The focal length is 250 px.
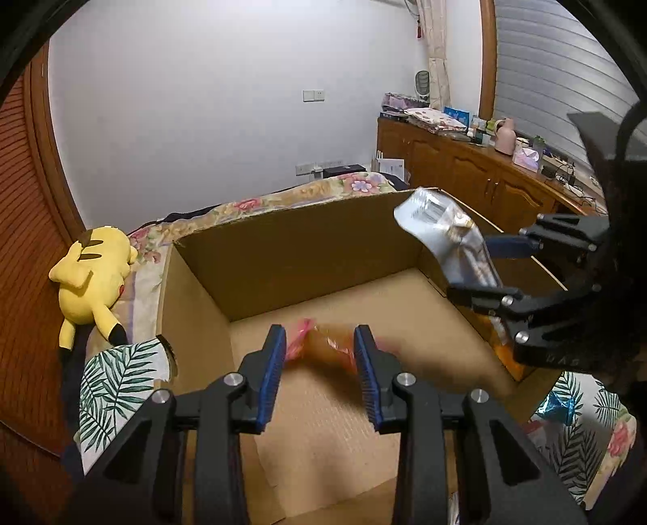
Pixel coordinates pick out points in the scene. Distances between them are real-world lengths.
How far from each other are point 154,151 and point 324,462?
1.87 m

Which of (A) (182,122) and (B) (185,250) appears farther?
(A) (182,122)

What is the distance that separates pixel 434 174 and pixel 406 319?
5.204 feet

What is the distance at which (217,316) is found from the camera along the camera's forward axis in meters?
0.24

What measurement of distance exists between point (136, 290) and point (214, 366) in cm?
68.8

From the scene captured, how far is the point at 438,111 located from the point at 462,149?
0.51 metres

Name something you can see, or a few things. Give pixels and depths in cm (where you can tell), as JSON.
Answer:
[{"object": "pouch", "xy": [445, 234], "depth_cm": 14.7}, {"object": "yellow plush toy", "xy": [93, 279]}, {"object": "wooden cabinet", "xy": [465, 170], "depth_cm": 125.8}, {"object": "floral cover", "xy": [251, 206], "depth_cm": 105.0}, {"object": "cardboard box", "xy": [291, 246], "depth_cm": 24.8}]

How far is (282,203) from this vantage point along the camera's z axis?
105.3 centimetres

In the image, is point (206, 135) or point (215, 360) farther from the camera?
point (206, 135)

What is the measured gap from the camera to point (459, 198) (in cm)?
138.0

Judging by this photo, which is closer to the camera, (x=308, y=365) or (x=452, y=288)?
(x=452, y=288)

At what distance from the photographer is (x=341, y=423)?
0.19 metres

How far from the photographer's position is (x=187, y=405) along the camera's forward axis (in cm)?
6.4

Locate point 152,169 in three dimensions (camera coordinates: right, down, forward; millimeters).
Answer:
(-1182, -697, 1348)

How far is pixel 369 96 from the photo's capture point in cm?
166.6

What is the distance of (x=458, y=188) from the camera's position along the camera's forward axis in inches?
53.76

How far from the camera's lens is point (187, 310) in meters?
0.17

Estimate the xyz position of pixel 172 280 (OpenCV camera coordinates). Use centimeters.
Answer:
(-11.5, 0.9, 16.8)
